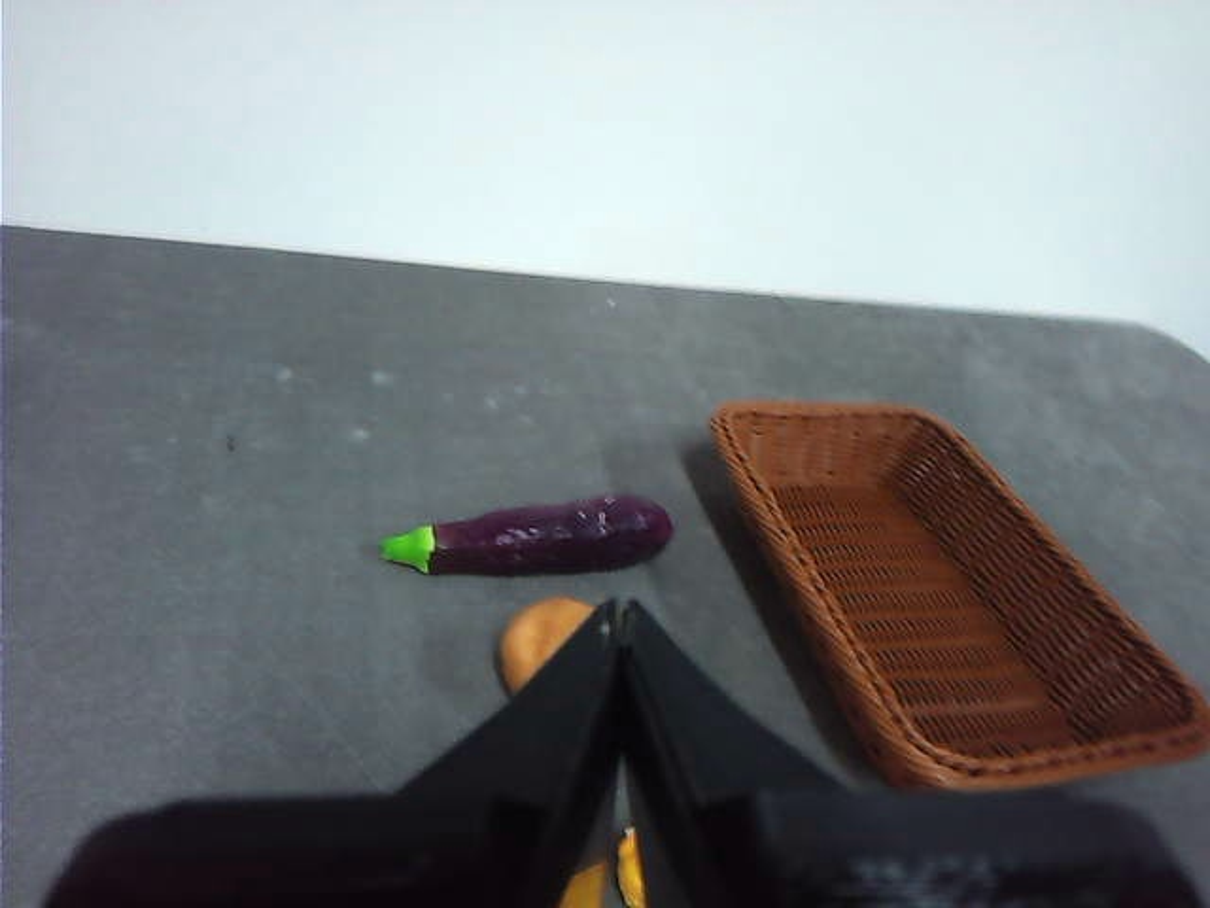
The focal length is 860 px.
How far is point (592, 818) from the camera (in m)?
0.103
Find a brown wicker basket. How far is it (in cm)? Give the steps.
Pixel: (985, 666)
Edge pixels: (737, 402), (1081, 775)
Size in pixels = √((1081 - 737)² + (775 - 402)²) = 507 px
True size ≈ 29.7 cm
Distance from the camera = focal length · true size / size in pixels = 860 · 29.7 / 507 = 50.4 cm
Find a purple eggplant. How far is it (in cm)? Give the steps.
Pixel: (615, 530)
Edge pixels: (385, 557), (672, 525)
Size in pixels = √((672 - 385)² + (557 - 525)²) = 289 px
True size ≈ 16.9 cm
Distance from the camera = focal length · true size / size in pixels = 860 · 16.9 / 289 = 50.3 cm
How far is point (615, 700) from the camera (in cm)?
11.3
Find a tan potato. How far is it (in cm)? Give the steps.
Pixel: (539, 628)
Edge pixels: (502, 668), (568, 598)
Size in pixels = √((568 - 502)² + (668 - 598)²) = 96 px
True size ≈ 4.6 cm
Distance from the camera = focal length · true size / size in pixels = 860 · 4.6 / 96 = 41.2 cm
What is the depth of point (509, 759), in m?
0.084
